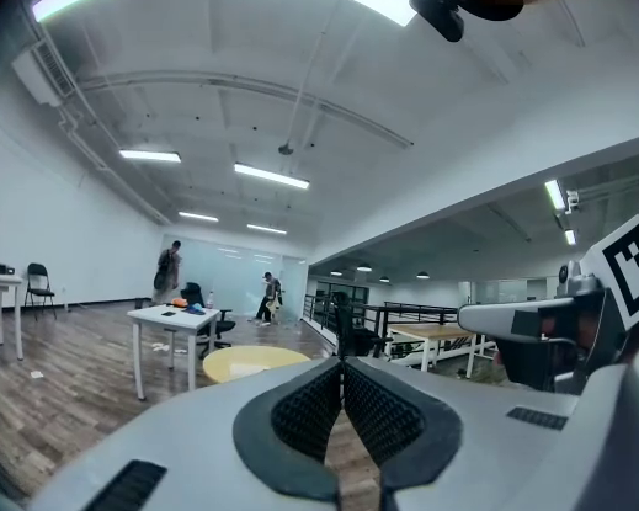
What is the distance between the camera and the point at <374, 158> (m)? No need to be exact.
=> 3.15
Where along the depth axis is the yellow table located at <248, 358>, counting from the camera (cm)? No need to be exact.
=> 97
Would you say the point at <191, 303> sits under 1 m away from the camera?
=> no
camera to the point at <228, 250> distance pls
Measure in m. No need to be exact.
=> 6.12
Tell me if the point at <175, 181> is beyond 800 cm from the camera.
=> no
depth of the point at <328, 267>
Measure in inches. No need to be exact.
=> 256
